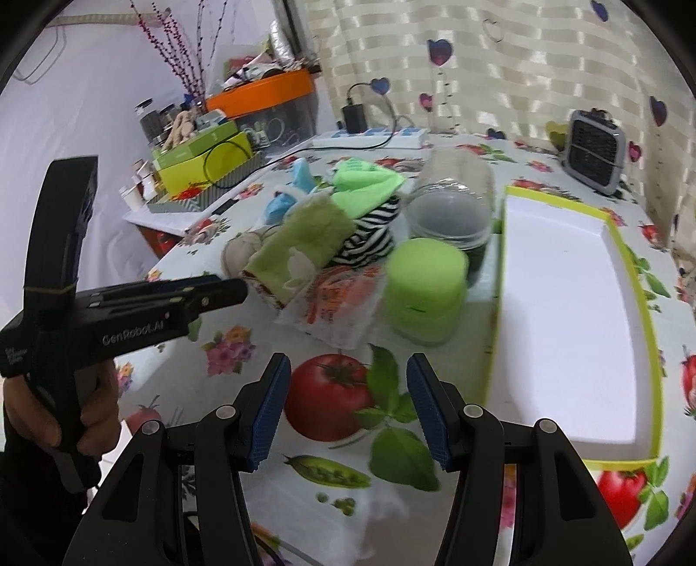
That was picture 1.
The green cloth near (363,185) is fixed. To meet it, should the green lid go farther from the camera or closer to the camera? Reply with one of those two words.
farther
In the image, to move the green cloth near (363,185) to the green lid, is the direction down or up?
down
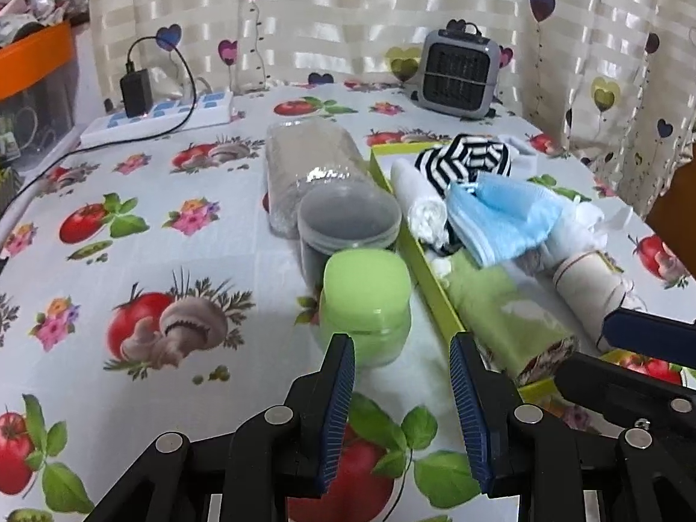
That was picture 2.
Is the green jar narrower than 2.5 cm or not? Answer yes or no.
No
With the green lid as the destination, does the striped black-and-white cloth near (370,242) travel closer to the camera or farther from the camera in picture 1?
closer
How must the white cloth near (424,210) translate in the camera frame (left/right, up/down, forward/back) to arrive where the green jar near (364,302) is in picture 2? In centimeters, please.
3.6 to the left / 5.4 down / 6.8 back
